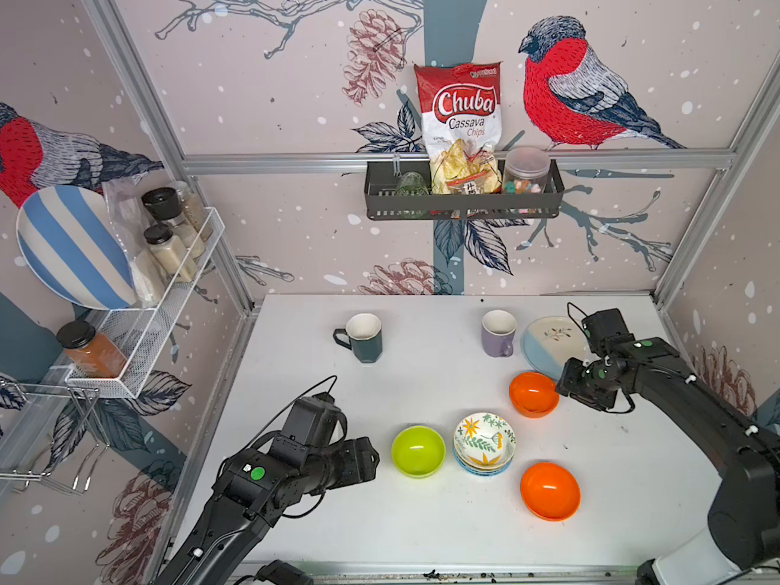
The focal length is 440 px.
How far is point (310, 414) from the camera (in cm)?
55.6
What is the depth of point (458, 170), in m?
0.857
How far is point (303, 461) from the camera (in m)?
0.548
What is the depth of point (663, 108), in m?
0.898
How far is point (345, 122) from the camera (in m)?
0.913
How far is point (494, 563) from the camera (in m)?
0.805
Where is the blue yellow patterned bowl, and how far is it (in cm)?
(479, 472), 84.5 cm
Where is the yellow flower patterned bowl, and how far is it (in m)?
(483, 441), 0.903 m
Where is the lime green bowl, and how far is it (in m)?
(419, 450), 0.912 m
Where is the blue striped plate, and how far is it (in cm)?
(69, 236), 67.6 cm
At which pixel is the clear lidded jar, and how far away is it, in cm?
(525, 169), 82.9 cm
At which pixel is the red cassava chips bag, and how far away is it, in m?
(459, 102), 0.803 m
